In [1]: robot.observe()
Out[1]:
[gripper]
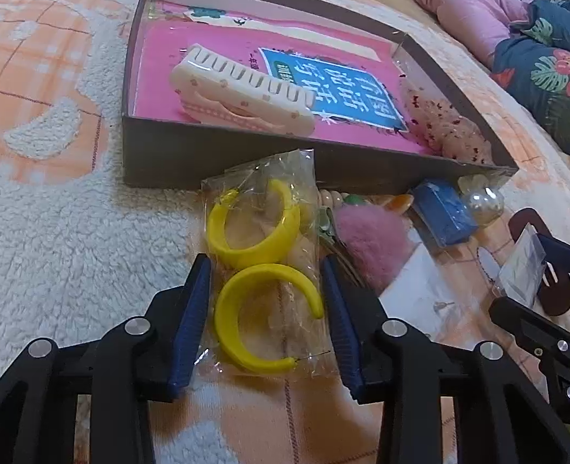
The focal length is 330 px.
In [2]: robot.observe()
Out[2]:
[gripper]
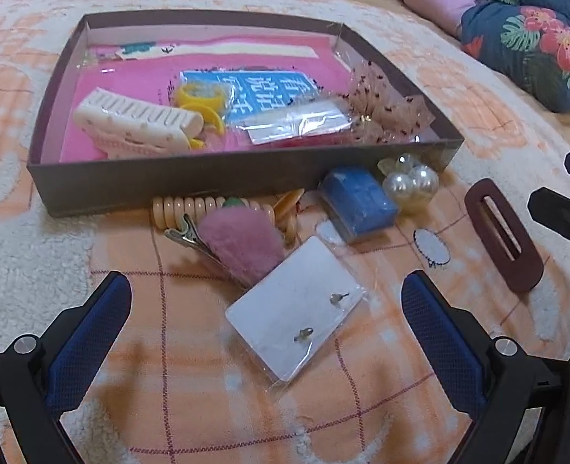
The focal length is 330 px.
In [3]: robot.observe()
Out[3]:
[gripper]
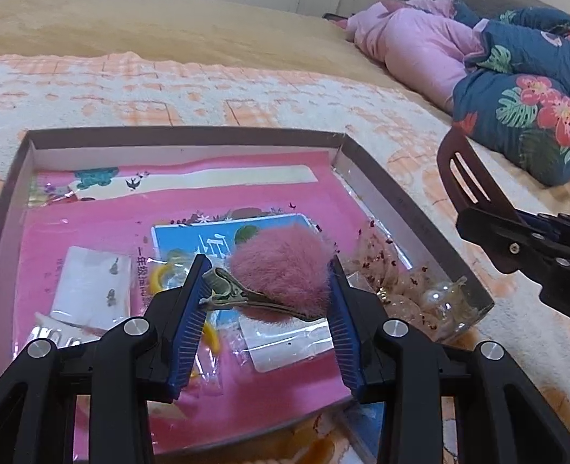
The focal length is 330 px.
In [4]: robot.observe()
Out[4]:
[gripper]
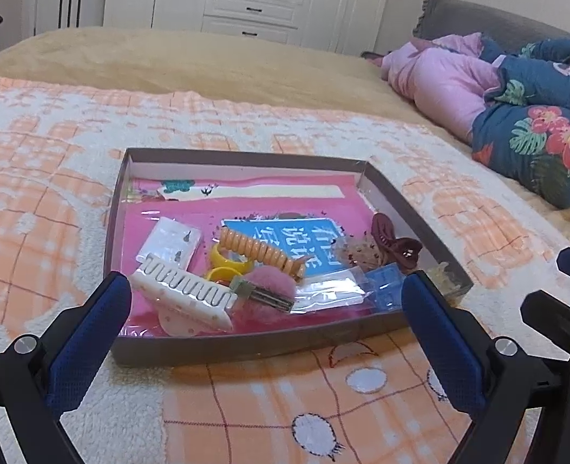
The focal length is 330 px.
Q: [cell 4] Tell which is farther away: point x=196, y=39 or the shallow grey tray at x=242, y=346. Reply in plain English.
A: Farther: point x=196, y=39
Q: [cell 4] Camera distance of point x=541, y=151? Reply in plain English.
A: That's 565mm.
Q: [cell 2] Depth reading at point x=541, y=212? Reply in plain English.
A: It's 133mm away.
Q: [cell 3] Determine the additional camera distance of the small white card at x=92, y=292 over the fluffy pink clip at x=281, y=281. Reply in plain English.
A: My estimate is 43mm.
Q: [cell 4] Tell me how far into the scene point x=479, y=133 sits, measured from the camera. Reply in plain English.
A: Roughly 696mm from the viewpoint.
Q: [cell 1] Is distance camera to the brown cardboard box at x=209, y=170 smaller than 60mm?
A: no
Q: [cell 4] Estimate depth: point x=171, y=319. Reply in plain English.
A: That's 209mm.
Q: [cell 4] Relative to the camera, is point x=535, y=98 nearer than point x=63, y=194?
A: no
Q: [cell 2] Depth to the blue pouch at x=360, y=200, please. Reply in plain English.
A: Somewhere near 184mm.
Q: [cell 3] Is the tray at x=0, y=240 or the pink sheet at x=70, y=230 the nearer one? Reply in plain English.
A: I'd say the tray.
